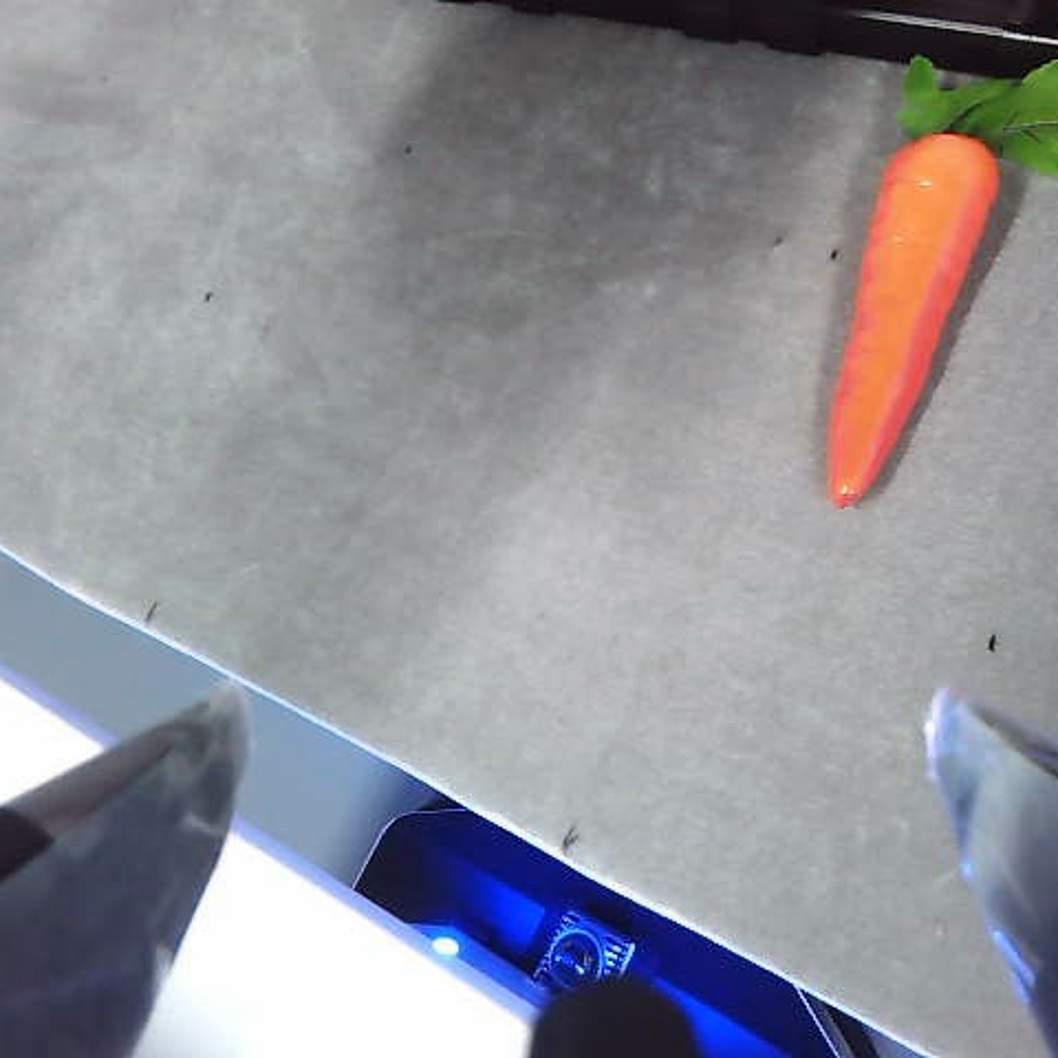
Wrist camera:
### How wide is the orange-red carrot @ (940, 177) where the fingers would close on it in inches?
1.3 inches

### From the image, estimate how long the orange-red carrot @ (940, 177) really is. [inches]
5.2 inches

